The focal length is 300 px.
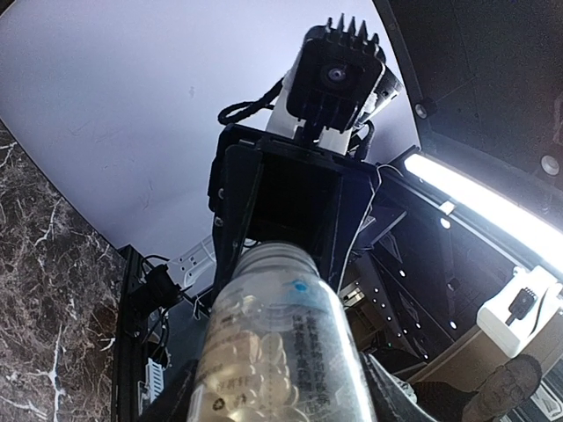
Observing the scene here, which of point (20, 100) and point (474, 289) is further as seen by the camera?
point (474, 289)

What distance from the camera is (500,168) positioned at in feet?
7.869

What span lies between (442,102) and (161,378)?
329.0 cm

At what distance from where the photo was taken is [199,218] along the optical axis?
0.820 meters

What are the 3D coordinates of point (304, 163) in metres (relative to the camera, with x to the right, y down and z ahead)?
(0.017, -0.027, 0.166)

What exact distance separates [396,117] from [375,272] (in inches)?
233.16

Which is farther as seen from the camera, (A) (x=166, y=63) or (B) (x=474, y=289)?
(B) (x=474, y=289)

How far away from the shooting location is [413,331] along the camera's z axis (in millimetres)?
5905

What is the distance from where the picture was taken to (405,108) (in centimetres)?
84.5

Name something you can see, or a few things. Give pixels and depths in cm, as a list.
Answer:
- jar (281, 352): 6.6 cm

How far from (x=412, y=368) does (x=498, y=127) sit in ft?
8.040

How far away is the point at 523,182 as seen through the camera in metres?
2.125

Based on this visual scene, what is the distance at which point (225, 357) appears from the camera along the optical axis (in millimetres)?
69

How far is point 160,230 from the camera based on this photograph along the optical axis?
2.619 ft

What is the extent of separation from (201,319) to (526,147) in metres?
2.989

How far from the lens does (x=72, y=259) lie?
0.511 m

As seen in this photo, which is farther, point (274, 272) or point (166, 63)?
point (166, 63)

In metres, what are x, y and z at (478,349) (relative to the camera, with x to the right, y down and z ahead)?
(1.732, 1.161, 1.970)
